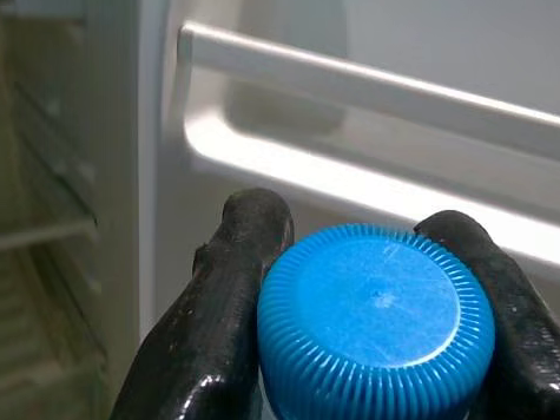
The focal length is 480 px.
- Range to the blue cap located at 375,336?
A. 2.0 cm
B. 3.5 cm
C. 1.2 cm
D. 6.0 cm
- D
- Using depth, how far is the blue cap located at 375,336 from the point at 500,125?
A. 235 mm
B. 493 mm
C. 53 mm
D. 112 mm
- D
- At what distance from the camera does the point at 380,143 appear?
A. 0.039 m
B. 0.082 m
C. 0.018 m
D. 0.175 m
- D
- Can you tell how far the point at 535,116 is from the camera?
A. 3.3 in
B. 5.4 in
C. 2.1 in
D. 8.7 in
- B
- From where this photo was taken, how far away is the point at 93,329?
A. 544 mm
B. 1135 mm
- A
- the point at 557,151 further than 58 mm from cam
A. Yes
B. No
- A
